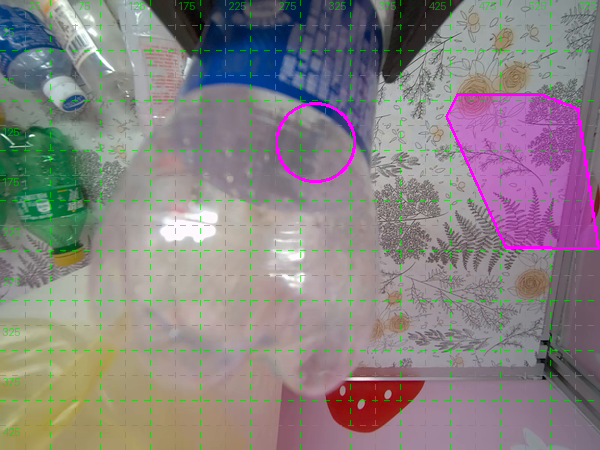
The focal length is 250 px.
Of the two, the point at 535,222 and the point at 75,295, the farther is the point at 535,222.
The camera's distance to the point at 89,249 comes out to 14.7 inches.
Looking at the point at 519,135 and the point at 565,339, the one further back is the point at 565,339.
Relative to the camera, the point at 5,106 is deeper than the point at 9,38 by 3.3 inches.
